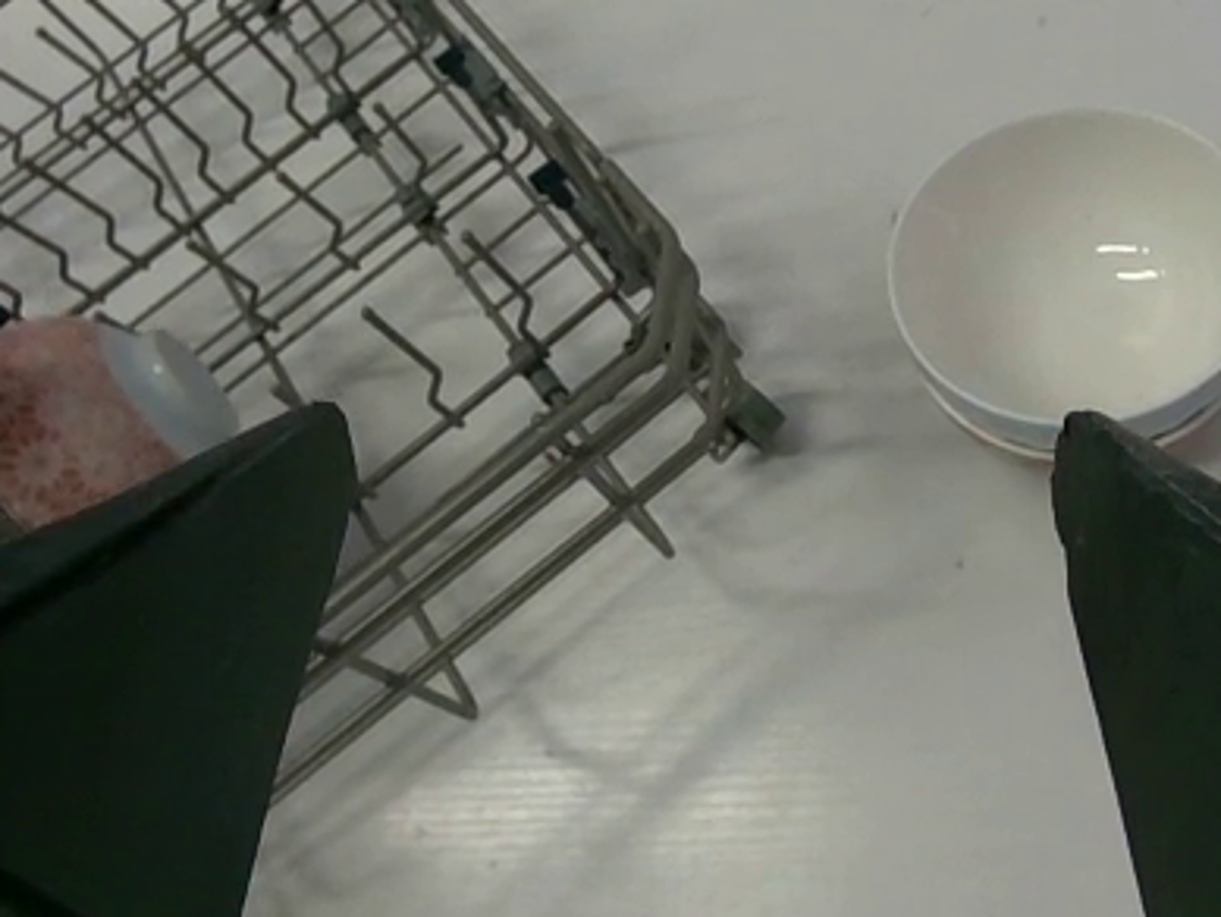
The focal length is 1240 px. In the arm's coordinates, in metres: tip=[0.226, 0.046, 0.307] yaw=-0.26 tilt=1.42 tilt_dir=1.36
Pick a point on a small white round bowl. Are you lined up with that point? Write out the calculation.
Small white round bowl: at (1078, 262)
Spot straight below the gripper: (992, 801)
Error right in the image: about 0.052 m
Error up in the image: about 0.183 m
Image right, in the arm's axes = (cos(yaw), sin(yaw)) = (cos(-0.26), sin(-0.26)) = (0.966, -0.257)
Image up, in the arm's axes = (-sin(yaw), cos(yaw)) = (0.257, 0.966)
Move = error right * image right + error up * image up = 0.052 * (0.966, -0.257) + 0.183 * (0.257, 0.966) = (0.097, 0.163) m
Target = tip + move = (0.226, 0.046) + (0.097, 0.163) = (0.323, 0.209) m
Length of the move = sqrt(0.097^2 + 0.163^2) = 0.190 m
Lined up (within 0.02 m)? 0.190 >= 0.02, so no
